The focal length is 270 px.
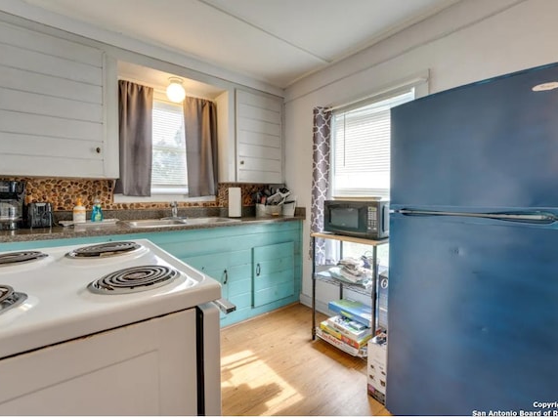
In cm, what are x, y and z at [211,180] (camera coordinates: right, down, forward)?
(-72, -31, 286)

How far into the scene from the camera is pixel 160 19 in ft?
6.19

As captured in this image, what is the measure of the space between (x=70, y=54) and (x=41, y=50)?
6.2 inches

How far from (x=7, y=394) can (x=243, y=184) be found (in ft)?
8.99

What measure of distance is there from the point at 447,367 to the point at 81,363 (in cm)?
133

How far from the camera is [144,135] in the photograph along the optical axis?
8.11 ft

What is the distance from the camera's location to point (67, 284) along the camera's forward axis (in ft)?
2.27

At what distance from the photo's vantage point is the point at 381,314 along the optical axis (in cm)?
200

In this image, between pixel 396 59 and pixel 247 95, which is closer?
pixel 396 59

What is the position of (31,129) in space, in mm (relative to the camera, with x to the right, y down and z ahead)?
(-1641, -529, 1784)

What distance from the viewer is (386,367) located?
4.73 feet

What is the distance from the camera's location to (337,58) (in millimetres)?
2448

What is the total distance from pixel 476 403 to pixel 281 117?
2827mm

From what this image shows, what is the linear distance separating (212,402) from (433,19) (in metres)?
2.46

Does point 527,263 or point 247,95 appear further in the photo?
point 247,95

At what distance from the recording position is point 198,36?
2.10 metres

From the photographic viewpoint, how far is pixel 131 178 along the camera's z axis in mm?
2430

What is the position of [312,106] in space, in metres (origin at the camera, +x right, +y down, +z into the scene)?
(0.34, -1.06, 2.78)

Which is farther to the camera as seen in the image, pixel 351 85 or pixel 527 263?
pixel 351 85

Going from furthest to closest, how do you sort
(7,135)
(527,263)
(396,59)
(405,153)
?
(396,59) > (7,135) > (405,153) > (527,263)

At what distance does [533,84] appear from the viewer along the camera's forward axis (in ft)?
2.99

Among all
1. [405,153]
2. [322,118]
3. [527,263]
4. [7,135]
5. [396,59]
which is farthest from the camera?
[322,118]

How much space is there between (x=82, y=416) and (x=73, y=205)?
2133mm
